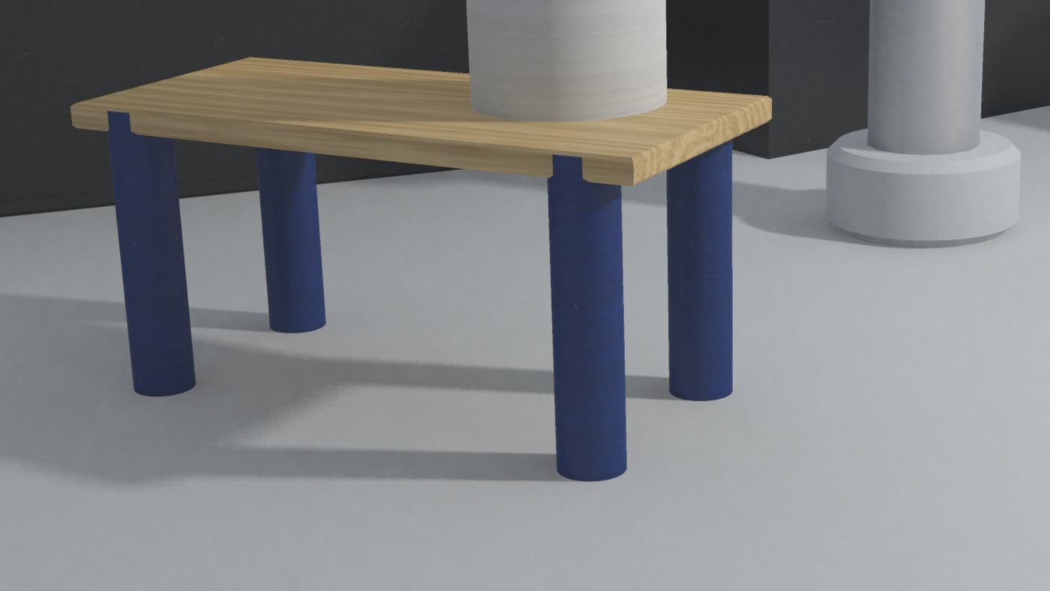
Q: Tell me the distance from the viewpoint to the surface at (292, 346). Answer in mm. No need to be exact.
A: 662 millimeters
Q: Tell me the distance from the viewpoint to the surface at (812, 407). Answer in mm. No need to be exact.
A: 586 millimeters
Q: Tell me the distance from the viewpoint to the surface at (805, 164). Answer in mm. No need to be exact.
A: 897 millimeters
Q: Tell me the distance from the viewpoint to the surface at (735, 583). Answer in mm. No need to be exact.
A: 471 millimeters
